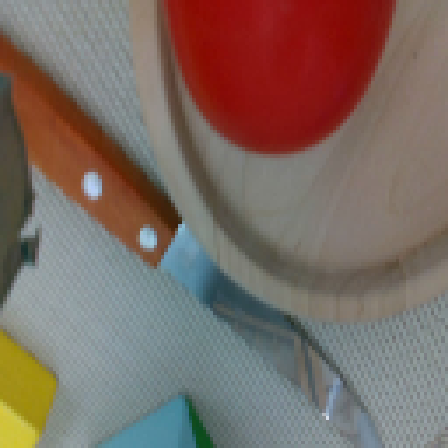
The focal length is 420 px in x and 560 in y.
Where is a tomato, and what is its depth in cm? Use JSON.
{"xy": [271, 75], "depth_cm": 8.4}
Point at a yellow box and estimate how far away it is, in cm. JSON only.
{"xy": [26, 390], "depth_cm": 15.9}
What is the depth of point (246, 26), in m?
0.08
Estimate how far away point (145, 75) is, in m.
0.12
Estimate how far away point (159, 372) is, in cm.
16.4
